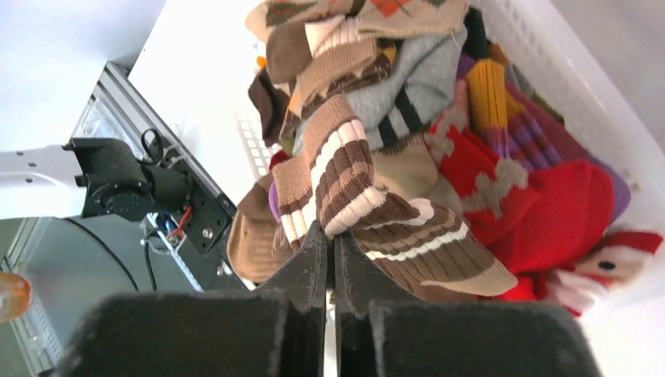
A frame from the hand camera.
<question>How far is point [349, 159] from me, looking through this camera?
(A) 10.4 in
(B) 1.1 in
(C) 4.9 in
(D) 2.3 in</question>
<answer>(C)</answer>
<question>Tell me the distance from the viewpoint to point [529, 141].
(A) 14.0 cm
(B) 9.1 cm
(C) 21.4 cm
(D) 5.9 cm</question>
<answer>(C)</answer>
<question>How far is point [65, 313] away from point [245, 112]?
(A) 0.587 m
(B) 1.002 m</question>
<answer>(A)</answer>
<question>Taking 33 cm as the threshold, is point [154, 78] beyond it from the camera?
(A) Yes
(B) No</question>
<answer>(A)</answer>
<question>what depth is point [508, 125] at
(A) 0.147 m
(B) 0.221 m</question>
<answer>(B)</answer>
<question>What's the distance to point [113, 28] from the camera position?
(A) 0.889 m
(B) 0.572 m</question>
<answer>(B)</answer>
